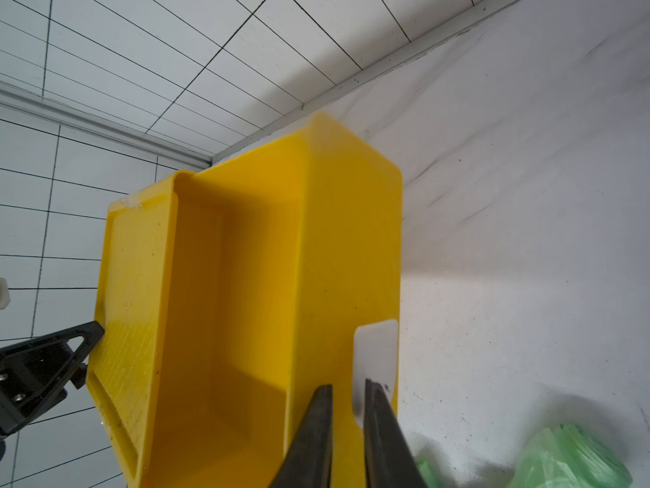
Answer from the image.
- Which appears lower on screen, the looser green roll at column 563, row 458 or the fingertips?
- The looser green roll at column 563, row 458.
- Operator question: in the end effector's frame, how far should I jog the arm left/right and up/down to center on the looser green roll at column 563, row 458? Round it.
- 0.14 metres right, then 0.11 metres down.
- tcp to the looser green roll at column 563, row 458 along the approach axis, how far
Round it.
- 0.04 metres.
